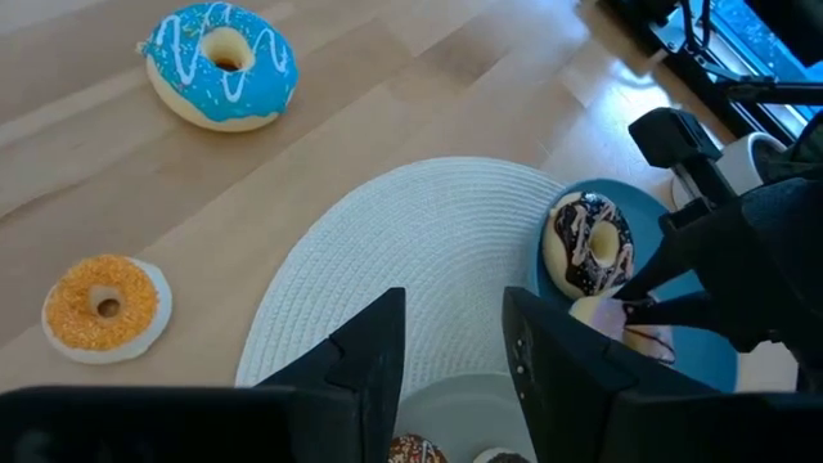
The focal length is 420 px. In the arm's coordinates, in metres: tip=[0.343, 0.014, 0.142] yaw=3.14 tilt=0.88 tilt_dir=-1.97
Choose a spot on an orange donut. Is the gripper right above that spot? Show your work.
Orange donut: pixel (99, 305)
Where the gripper would land: (322, 373)
Gap right in the image ≈ -0.108 m
Gap up in the image ≈ 0.023 m
Image right, in the arm's axes = (cos(yaw), sin(yaw)) = (cos(3.14), sin(3.14)) = (-1.000, 0.002)
Image up, in the arm's axes = (-sin(yaw), cos(yaw)) = (-0.002, -1.000)
Move = gap right × image right + gap up × image up = -0.108 × (-1.000, 0.002) + 0.023 × (-0.002, -1.000) = (0.108, -0.023) m
New position = tip + move = (0.343, 0.014) + (0.108, -0.023) = (0.451, -0.009) m
Length of the move = √(0.108² + (-0.023)²) = 0.110 m
Lined up (within 0.02 m)? 0.110 ≥ 0.02, so no
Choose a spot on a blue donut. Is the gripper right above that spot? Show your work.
Blue donut: pixel (221, 63)
Where the gripper would land: (322, 373)
Gap right in the image ≈ -0.085 m
Gap up in the image ≈ 0.175 m
Image right, in the arm's axes = (cos(yaw), sin(yaw)) = (cos(3.14), sin(3.14)) = (-1.000, 0.002)
Image up, in the arm's axes = (-sin(yaw), cos(yaw)) = (-0.002, -1.000)
Move = gap right × image right + gap up × image up = -0.085 × (-1.000, 0.002) + 0.175 × (-0.002, -1.000) = (0.085, -0.175) m
New position = tip + move = (0.343, 0.014) + (0.085, -0.175) = (0.428, -0.161) m
Length of the move = √(0.085² + (-0.175)²) = 0.195 m
Lined up (within 0.02 m)? 0.195 ≥ 0.02, so no
